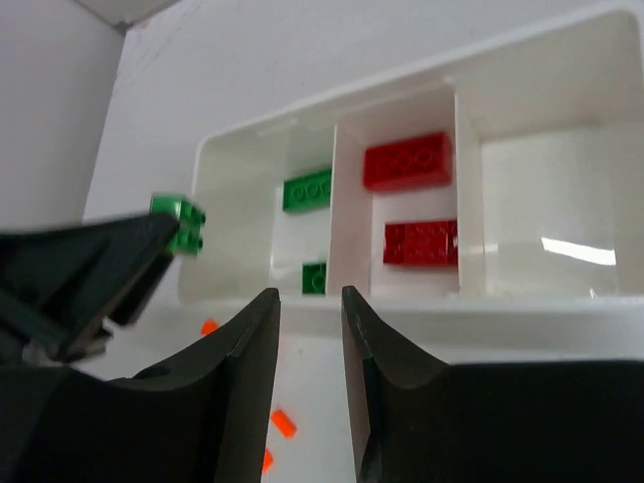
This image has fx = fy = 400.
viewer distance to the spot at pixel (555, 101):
9 in.
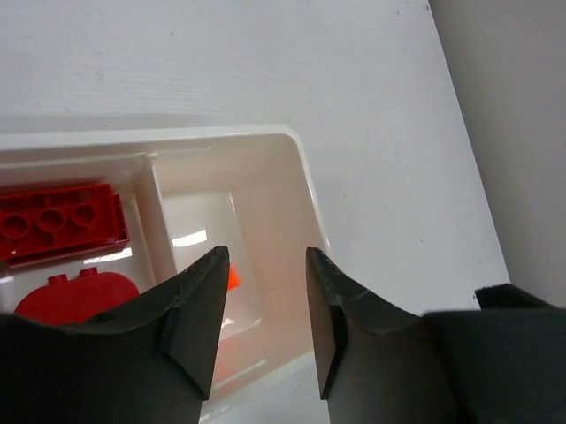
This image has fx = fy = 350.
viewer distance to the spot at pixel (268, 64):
14 in.
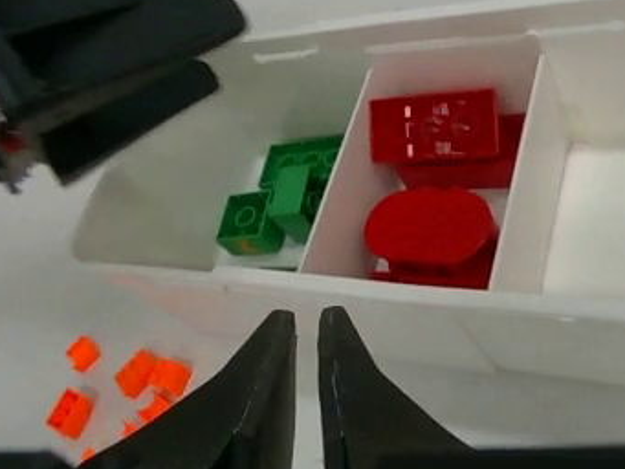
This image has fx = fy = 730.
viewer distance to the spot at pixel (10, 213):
22 in.
